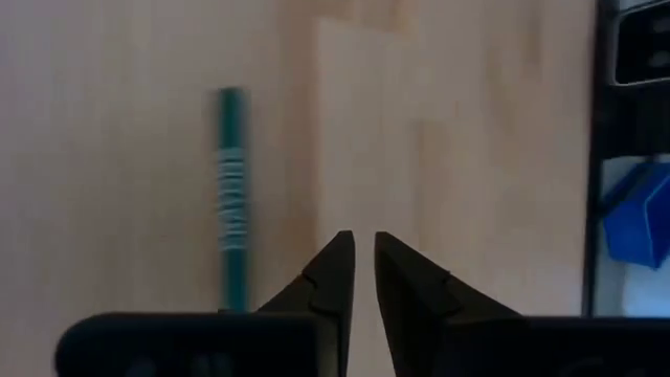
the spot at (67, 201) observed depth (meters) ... 0.095
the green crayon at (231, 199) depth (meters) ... 0.118
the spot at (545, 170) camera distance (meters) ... 0.212
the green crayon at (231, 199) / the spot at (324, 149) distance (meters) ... 0.041
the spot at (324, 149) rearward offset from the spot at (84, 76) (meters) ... 0.040
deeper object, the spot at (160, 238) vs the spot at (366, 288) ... spot at (366, 288)
